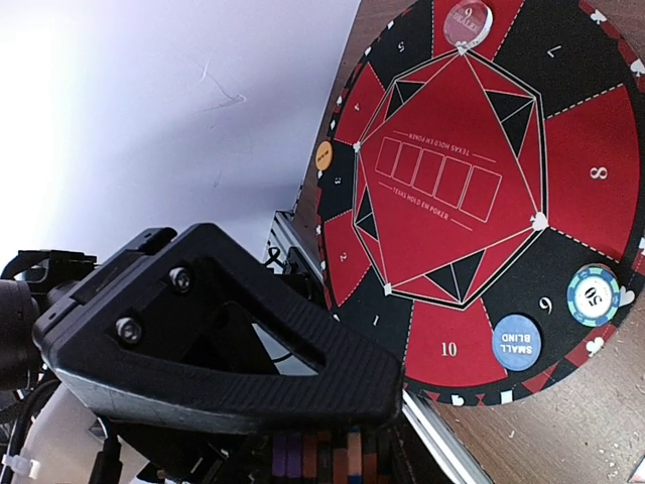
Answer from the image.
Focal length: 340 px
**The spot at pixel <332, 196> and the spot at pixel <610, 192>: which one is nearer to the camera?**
spot at pixel <610, 192>

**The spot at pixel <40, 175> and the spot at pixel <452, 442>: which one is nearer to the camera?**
spot at pixel <452, 442>

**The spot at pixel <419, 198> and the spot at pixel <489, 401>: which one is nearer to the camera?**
spot at pixel <489, 401>

